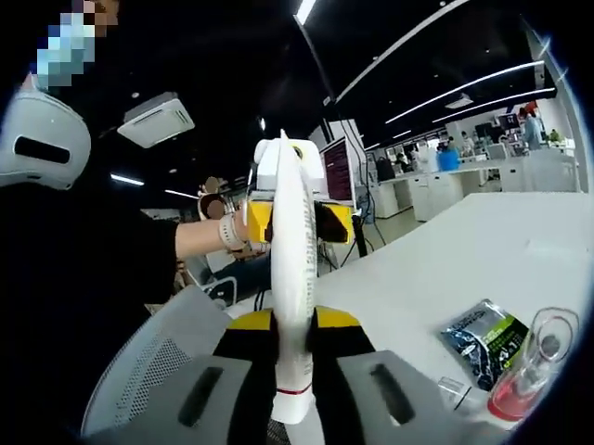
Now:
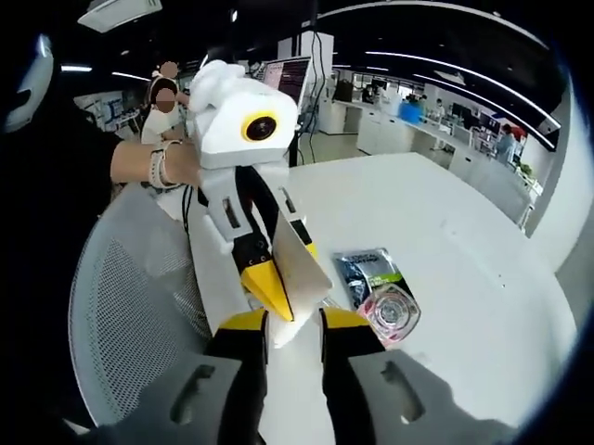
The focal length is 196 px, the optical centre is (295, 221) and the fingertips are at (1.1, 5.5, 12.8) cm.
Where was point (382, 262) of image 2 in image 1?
[490, 314]
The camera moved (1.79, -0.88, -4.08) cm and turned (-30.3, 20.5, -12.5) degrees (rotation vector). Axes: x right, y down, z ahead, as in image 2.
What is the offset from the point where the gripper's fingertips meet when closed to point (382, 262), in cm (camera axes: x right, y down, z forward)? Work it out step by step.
In image 1: (490, 314)
Lens distortion: too large to triangulate
Depth ≈ 33.7 cm
Right of the camera ≈ 16.4 cm
Down from the camera ≈ 7.7 cm
From the fingertips = (right, down, depth) - fingertips = (16.4, 7.7, 33.7) - (1.1, 5.5, 12.8) = (15.3, 2.2, 20.9) cm
Between the fingers? no
